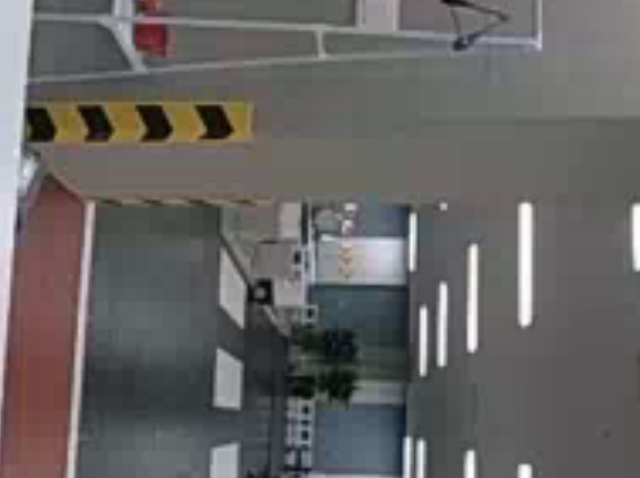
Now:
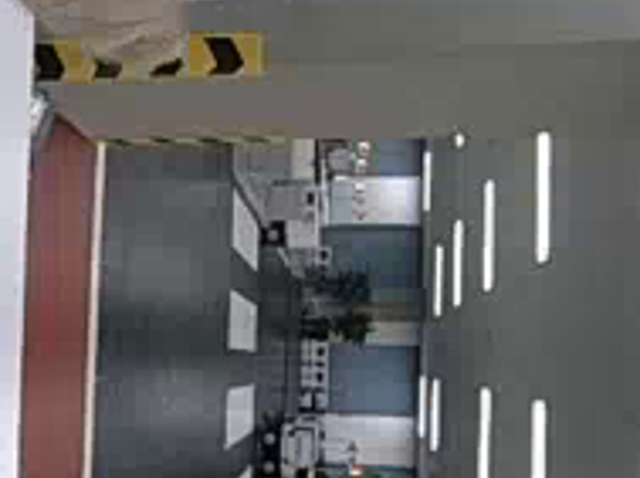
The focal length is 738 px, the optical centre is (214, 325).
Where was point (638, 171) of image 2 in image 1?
[618, 240]
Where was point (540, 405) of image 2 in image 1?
[526, 469]
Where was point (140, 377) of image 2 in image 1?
[124, 432]
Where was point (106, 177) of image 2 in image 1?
[94, 235]
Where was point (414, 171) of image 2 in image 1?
[400, 232]
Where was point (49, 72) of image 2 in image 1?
[41, 134]
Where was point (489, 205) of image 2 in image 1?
[473, 268]
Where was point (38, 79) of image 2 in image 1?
[30, 139]
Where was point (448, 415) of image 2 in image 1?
[434, 476]
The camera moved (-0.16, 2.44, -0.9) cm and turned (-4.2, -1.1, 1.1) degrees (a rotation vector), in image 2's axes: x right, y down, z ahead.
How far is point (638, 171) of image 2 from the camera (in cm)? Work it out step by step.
Same point in image 1: (618, 240)
Lens distortion: small
Corrected for the turn = (618, 240) rotated by (4.2, 1.1, -1.1) degrees = (639, 175)
Shift in y = 175 - 171 = 4 px, too small to triangulate
Estimated depth ≈ 415.4 cm
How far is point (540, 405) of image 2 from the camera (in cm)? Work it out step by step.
Same point in image 1: (526, 469)
Lens distortion: small
Corrected for the turn = (526, 469) rotated by (4.2, 1.1, -1.1) degrees = (541, 408)
Shift in y = 408 - 405 = 3 px, too small to triangulate
Estimated depth ≈ 596.6 cm
